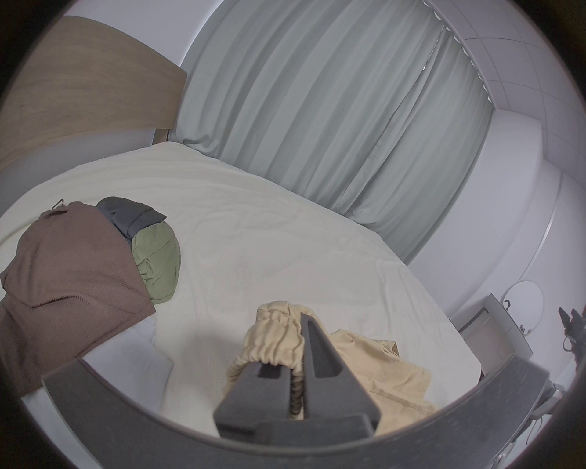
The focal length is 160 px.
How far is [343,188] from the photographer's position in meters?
1.240

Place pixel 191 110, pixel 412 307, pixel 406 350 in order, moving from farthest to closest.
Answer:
1. pixel 191 110
2. pixel 412 307
3. pixel 406 350

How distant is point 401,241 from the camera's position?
5.227 ft

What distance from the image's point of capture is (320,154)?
1062 millimetres

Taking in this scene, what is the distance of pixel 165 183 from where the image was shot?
415 millimetres

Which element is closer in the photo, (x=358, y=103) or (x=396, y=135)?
(x=358, y=103)

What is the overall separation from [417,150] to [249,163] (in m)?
1.415

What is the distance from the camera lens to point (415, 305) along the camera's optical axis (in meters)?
0.569

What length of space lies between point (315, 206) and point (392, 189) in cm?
76.3

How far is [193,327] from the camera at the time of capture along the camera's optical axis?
0.600 ft

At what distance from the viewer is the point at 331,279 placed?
44.8 centimetres

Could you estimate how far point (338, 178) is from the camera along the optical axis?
3.968 feet

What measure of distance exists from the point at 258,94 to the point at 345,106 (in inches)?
23.20

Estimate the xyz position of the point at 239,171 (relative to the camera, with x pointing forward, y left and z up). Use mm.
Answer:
(951, 343, 413)

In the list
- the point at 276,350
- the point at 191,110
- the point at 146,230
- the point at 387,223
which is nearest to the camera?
the point at 276,350

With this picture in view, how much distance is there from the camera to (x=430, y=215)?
1.434 metres

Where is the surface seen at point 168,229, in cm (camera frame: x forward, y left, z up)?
(26.4, 24.6, 1.2)

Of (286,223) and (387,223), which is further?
(387,223)

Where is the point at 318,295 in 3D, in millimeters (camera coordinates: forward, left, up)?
(365, -61, -145)

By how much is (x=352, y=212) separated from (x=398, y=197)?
464 mm

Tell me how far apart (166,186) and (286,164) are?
0.836 meters

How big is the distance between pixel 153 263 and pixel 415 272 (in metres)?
2.307

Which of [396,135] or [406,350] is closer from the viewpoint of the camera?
[406,350]
